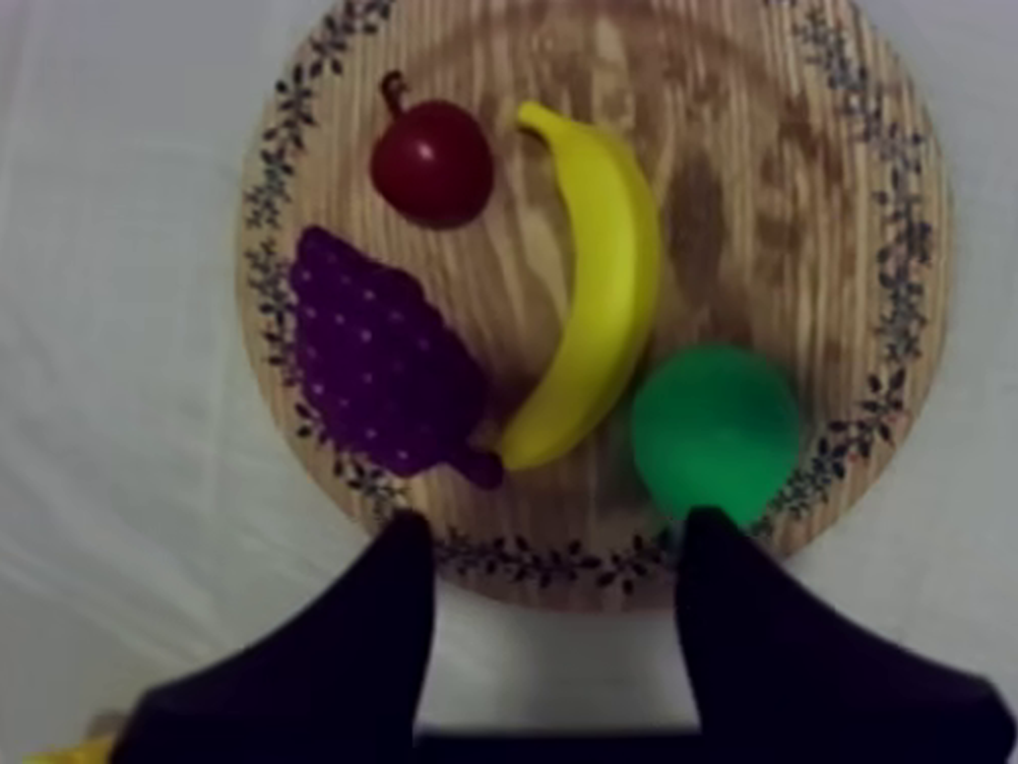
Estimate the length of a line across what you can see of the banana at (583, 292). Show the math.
Actual size ~ 13.1 cm
Edges: (574, 445), (593, 127)
Size in pixels = sqrt((593 - 574)**2 + (445 - 127)**2) = 319 px
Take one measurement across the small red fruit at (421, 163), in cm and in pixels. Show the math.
Actual size ~ 4.8 cm
Edges: (396, 207), (455, 105)
Size in pixels = sqrt((455 - 396)**2 + (207 - 105)**2) = 118 px
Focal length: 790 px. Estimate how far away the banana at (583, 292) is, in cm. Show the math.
Depth = focal length * actual size / size in pixels = 790 * 13.1 / 319 = 32.4 cm
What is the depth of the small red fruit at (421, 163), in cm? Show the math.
Depth = focal length * actual size / size in pixels = 790 * 4.8 / 118 = 32.1 cm
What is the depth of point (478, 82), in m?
0.334
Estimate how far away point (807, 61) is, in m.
0.300
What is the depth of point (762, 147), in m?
0.317
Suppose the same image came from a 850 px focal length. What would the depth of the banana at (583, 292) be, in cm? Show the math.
Depth = focal length * actual size / size in pixels = 850 * 13.1 / 319 = 34.9 cm
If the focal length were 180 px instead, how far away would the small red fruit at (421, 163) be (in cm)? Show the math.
Depth = focal length * actual size / size in pixels = 180 * 4.8 / 118 = 7.3 cm
